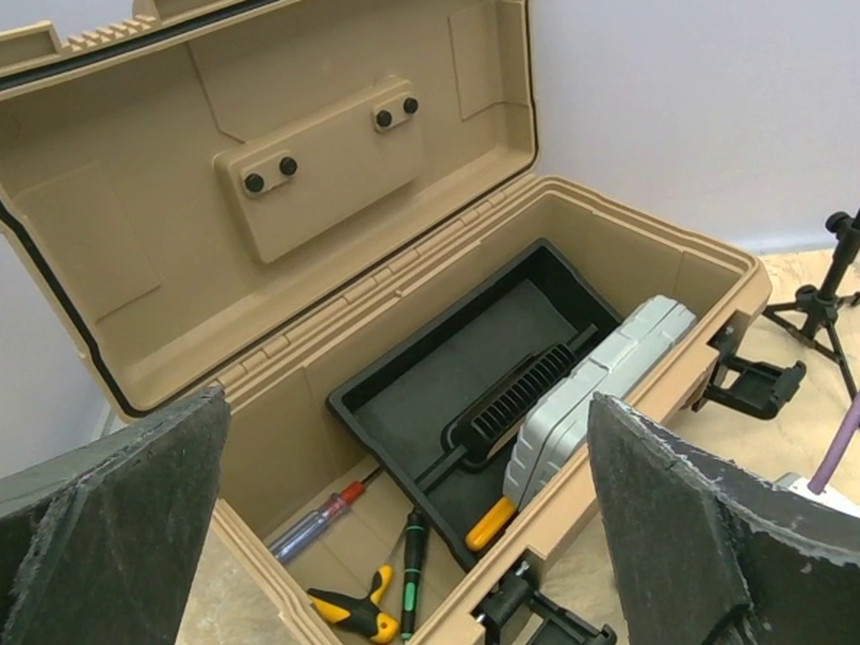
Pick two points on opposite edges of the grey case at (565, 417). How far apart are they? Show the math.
True size ≈ 20.6 cm
Edge pixels: (504, 483), (674, 301)
Size in pixels = √((674 − 504)² + (483 − 301)²) = 249 px
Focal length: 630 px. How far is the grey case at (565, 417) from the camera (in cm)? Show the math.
Depth = focal length × true size / size in pixels = 630 × 20.6 / 249 = 52.1 cm
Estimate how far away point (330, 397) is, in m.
0.489
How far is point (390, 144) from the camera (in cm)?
50.6
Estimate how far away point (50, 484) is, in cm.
8.6
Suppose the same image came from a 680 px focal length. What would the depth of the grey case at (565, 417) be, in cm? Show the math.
Depth = focal length × true size / size in pixels = 680 × 20.6 / 249 = 56.3 cm
